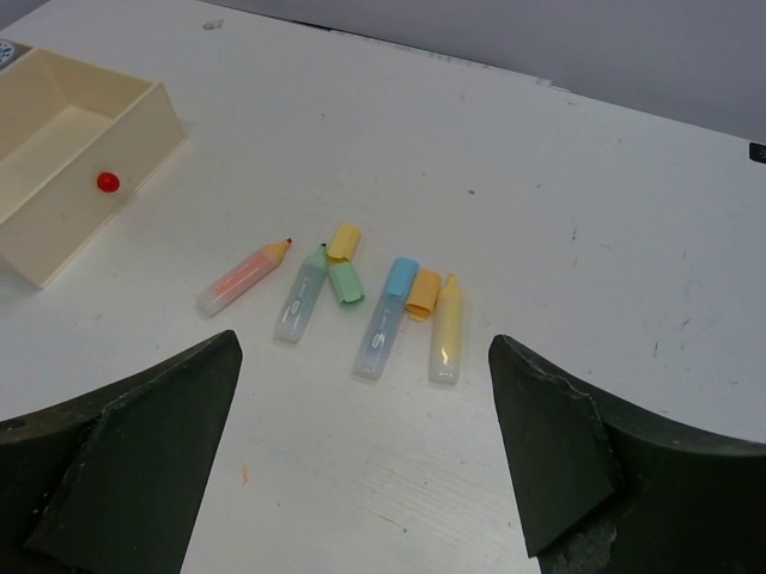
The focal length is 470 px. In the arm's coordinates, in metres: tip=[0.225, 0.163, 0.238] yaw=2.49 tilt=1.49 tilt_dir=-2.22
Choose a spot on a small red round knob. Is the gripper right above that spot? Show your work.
Small red round knob: pixel (108, 182)
Going straight down, the gripper lands at: (377, 493)
Gap right in the picture ~ -0.260 m
Gap up in the picture ~ 0.266 m
Picture right, in the arm's axes = (cos(yaw), sin(yaw)) = (cos(2.49), sin(2.49)) = (-0.795, 0.606)
Picture up, in the arm's axes = (-sin(yaw), cos(yaw)) = (-0.606, -0.795)
Move = gap right * picture right + gap up * picture up = -0.260 * (-0.795, 0.606) + 0.266 * (-0.606, -0.795) = (0.046, -0.369) m
New position = tip + move = (0.225, 0.163) + (0.046, -0.369) = (0.271, -0.206) m
Distance to move = sqrt(0.046**2 + (-0.369)**2) = 0.372 m
Lined up (within 0.02 m)? 0.372 >= 0.02, so no
